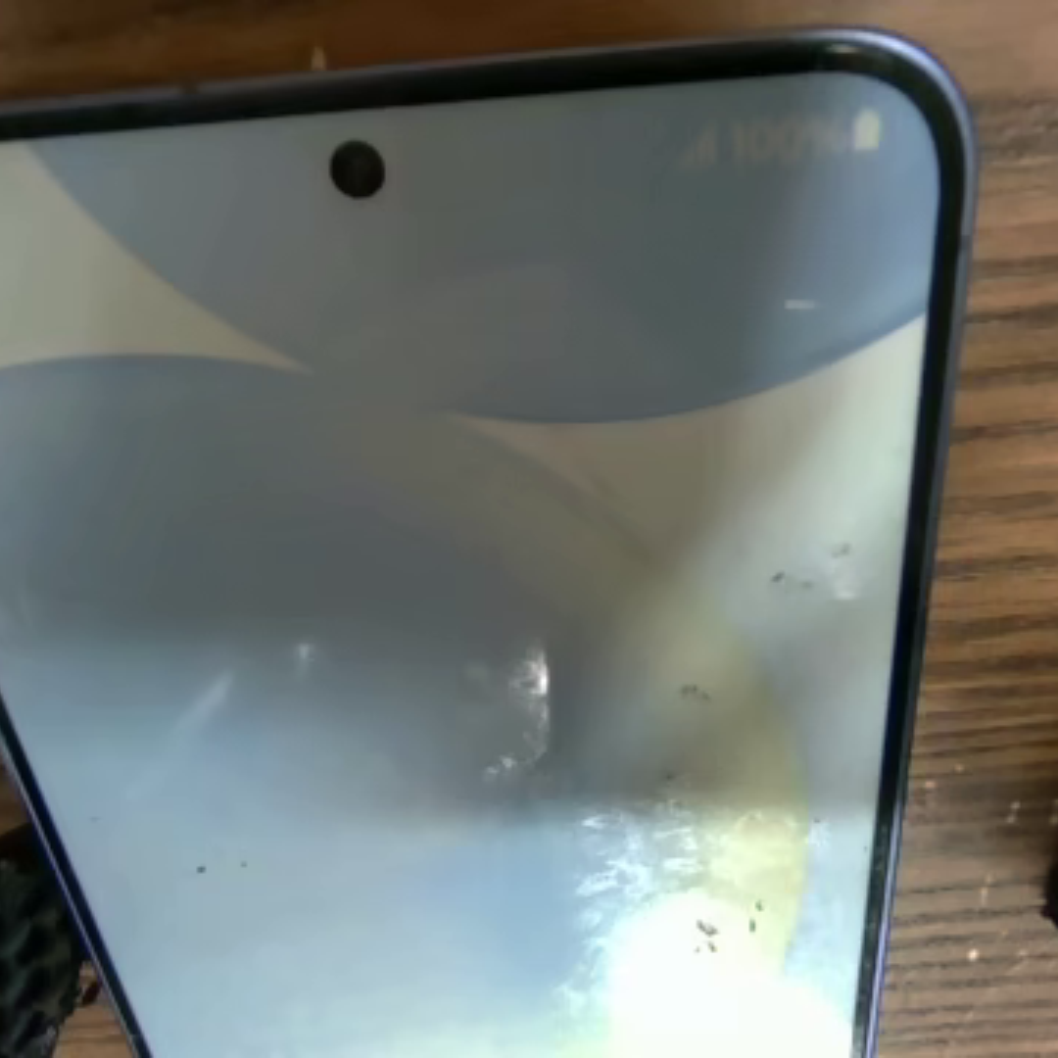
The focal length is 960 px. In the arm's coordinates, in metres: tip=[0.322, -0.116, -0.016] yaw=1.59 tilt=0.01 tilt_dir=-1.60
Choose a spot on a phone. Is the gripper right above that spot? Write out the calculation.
Phone: at (395, 377)
Going straight down, the gripper lands at: (543, 868)
Gap right in the image ~ -0.010 m
Gap up in the image ~ 0.053 m
Image right, in the arm's axes = (cos(yaw), sin(yaw)) = (cos(1.59), sin(1.59)) = (-0.019, 1.000)
Image up, in the arm's axes = (-sin(yaw), cos(yaw)) = (-1.000, -0.019)
Move = gap right * image right + gap up * image up = -0.010 * (-0.019, 1.000) + 0.053 * (-1.000, -0.019) = (-0.053, -0.011) m
Target = tip + move = (0.322, -0.116) + (-0.053, -0.011) = (0.269, -0.127) m
Distance to move = sqrt((-0.053)**2 + (-0.011)**2) = 0.054 m
Lined up (within 0.02 m)? 0.054 >= 0.02, so no
